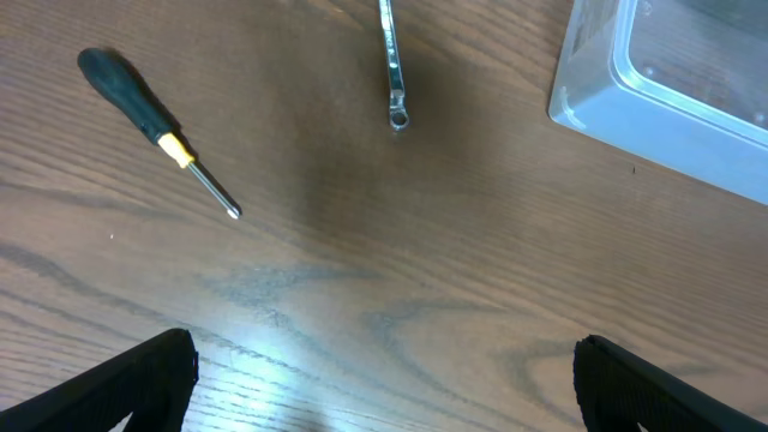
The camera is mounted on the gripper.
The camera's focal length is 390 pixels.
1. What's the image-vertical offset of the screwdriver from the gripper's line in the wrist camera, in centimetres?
3.7 centimetres up
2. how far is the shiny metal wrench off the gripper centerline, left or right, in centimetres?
1.0 centimetres right
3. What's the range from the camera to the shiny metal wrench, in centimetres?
30.2 centimetres
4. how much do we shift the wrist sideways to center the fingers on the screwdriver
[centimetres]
17.9 centimetres left
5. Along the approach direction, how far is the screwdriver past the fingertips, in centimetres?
20.0 centimetres
